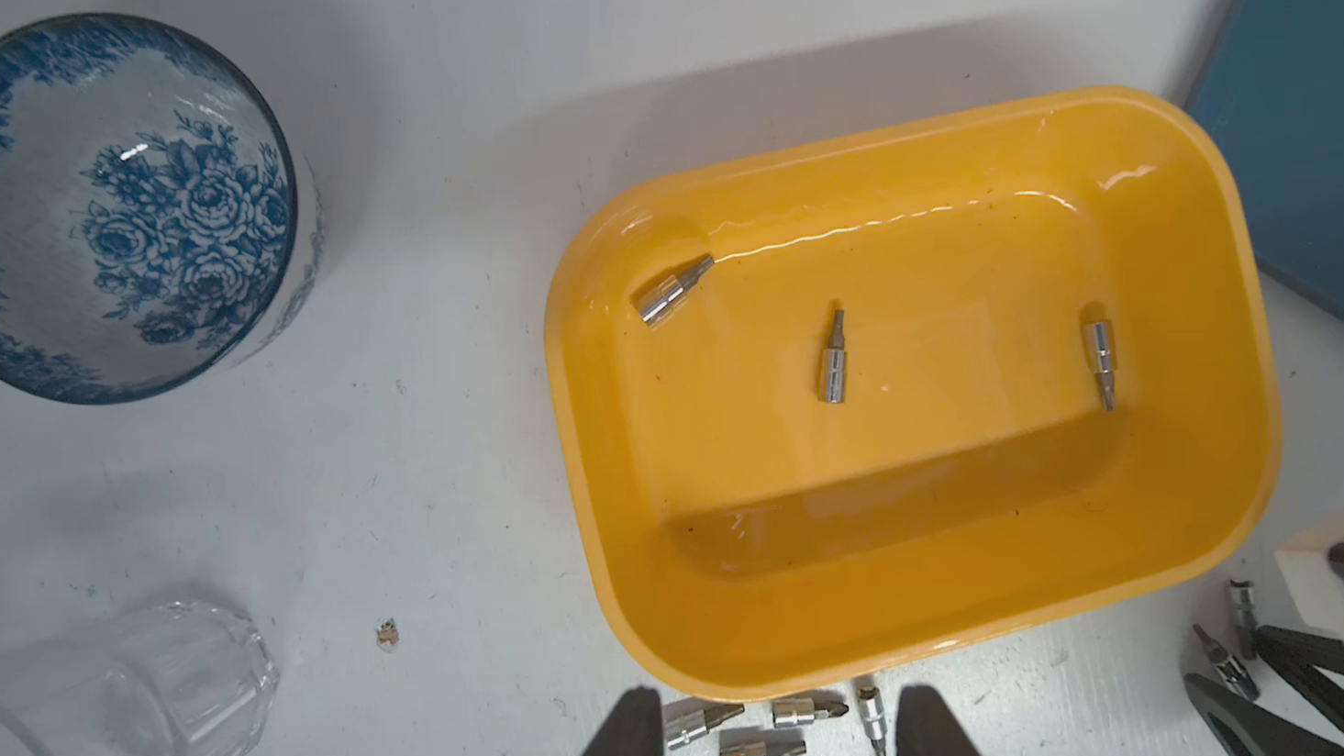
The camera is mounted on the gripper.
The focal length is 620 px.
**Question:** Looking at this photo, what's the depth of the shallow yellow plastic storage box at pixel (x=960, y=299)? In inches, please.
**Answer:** The shallow yellow plastic storage box at pixel (x=960, y=299) sits about 11 in away.

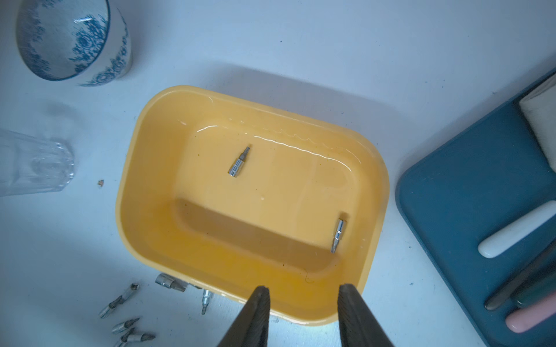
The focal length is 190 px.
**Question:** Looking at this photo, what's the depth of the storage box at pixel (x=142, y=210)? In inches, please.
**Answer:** The storage box at pixel (x=142, y=210) sits about 9 in away.

